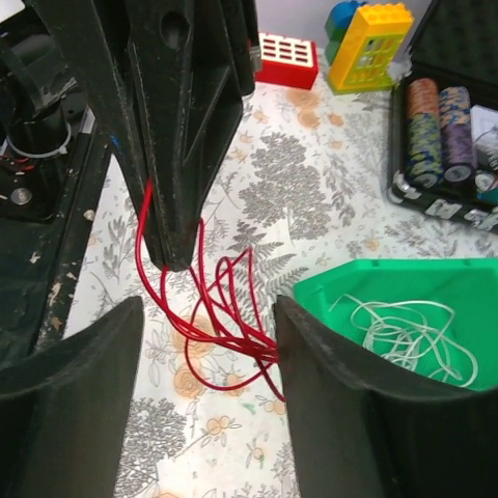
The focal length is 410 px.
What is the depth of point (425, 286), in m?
0.375
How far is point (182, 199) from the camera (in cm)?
14.2
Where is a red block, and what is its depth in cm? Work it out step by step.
Position in the image: (288, 57)
Edges: (283, 85), (291, 38)
Size in pixels = sqrt((291 - 283)^2 + (85 - 38)^2) = 48 px
Actual size ≈ 6.6 cm
Depth = focal length * actual size / size in pixels = 410 * 6.6 / 48 = 56.4 cm
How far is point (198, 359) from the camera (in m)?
0.363
